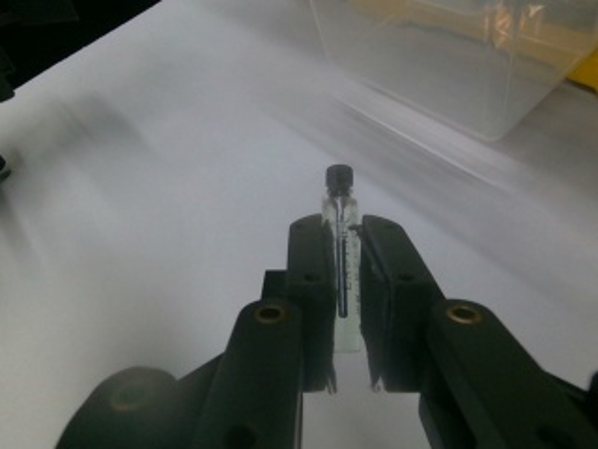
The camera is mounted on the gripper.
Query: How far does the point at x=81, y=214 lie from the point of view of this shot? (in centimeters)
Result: 26.9 centimeters
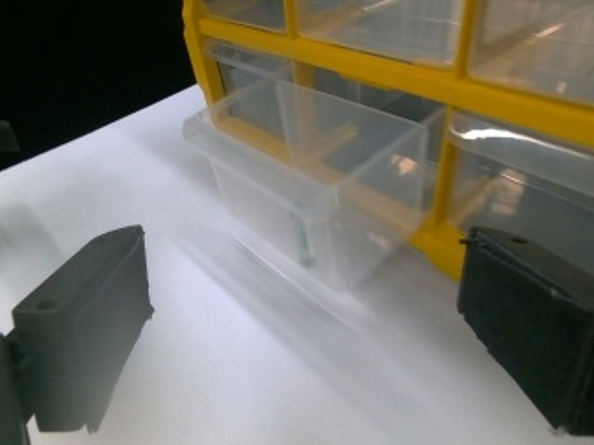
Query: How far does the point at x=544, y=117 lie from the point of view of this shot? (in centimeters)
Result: 17.2 centimeters
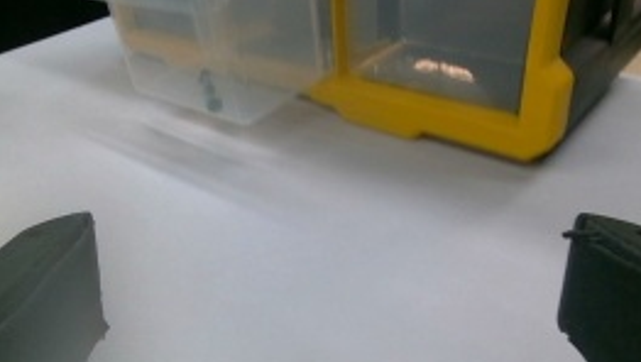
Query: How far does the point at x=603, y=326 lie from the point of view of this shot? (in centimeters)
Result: 8.5 centimeters
